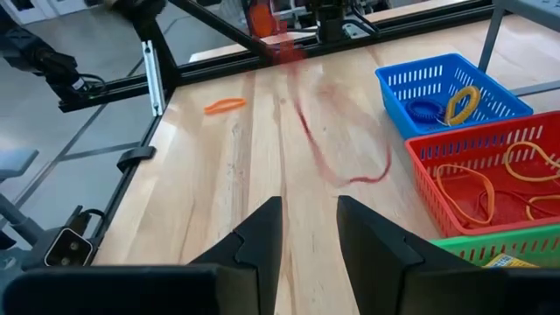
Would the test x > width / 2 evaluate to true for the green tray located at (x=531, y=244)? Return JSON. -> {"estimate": "yes"}
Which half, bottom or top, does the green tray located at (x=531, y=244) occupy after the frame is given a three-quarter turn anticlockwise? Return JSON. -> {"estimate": "bottom"}
